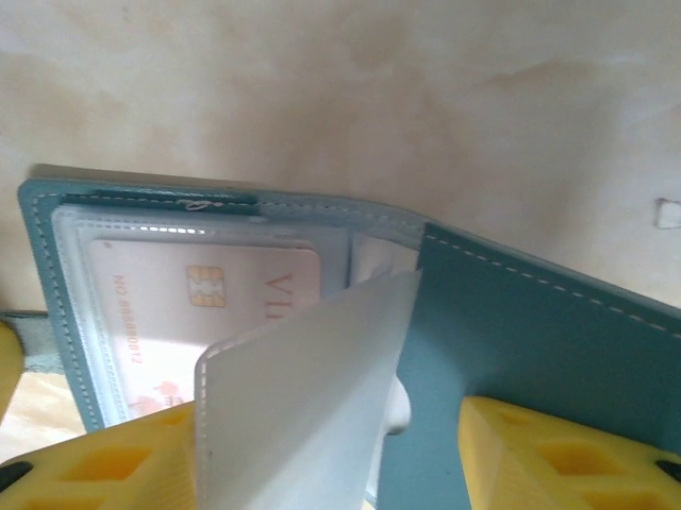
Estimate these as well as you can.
Depth estimate for the spot at (528, 211), please.
A) 5 cm B) 10 cm
Answer:
B) 10 cm
How far is the spot at (67, 58) from where the picture was taken?
A) 5 cm B) 9 cm
Answer:
B) 9 cm
What's the camera depth reading for the spot at (220, 16)?
A) 2 cm B) 4 cm C) 8 cm
Answer:
C) 8 cm
